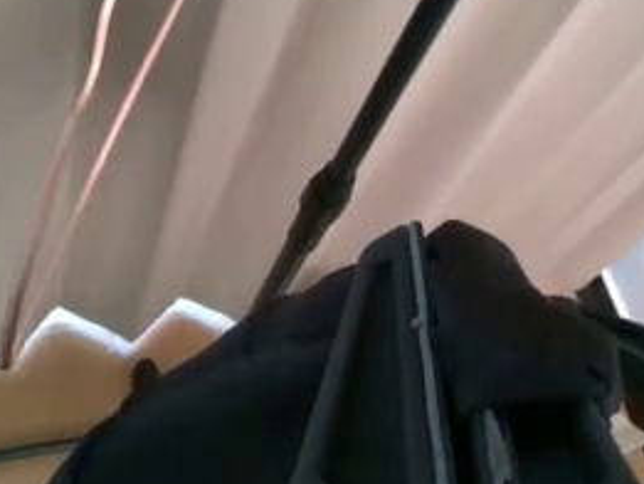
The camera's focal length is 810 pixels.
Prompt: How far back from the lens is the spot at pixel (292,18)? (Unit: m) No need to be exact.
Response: 0.89 m

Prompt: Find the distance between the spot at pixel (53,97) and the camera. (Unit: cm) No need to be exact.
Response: 87 cm

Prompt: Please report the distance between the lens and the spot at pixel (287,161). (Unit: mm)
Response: 1069 mm

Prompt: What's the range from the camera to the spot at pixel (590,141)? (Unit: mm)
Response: 1203 mm

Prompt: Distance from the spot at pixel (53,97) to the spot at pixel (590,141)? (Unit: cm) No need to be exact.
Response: 76 cm

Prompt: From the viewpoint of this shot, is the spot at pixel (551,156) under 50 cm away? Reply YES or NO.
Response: NO

